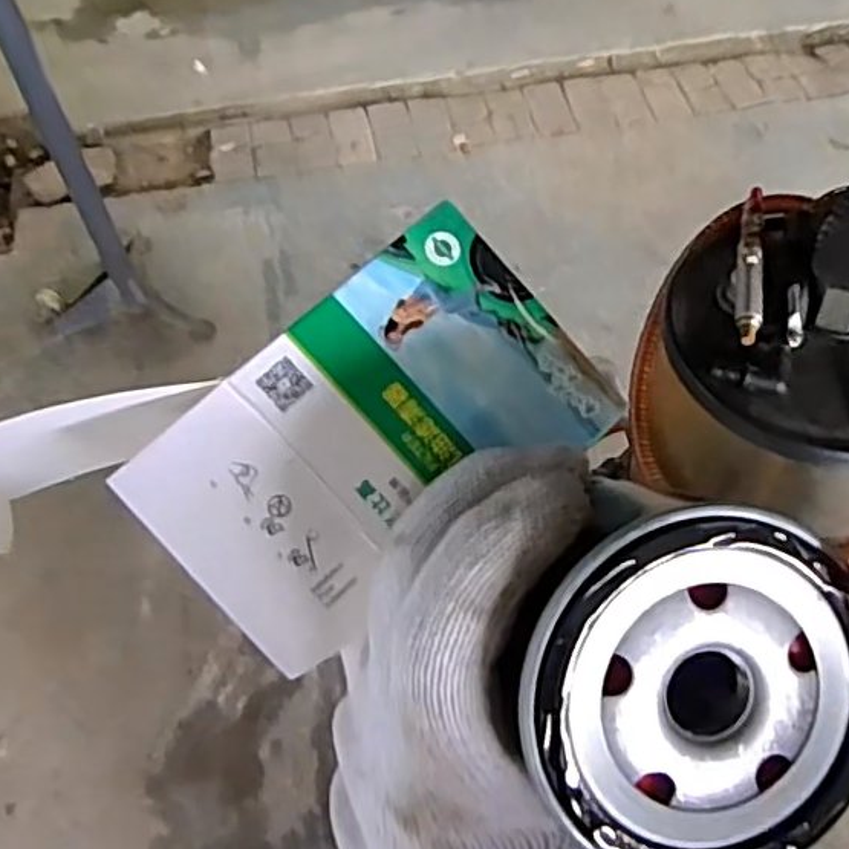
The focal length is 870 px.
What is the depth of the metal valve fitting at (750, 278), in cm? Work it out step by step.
Endpoints: (749, 193), (748, 348)
Physical span ≈ 11.8 cm
Apparent span = √((749 - 748)² + (348 - 193)²) = 155 px
Distance from the camera = focal length · physical span / apparent span = 870 · 11.8 / 155 = 66.2 cm
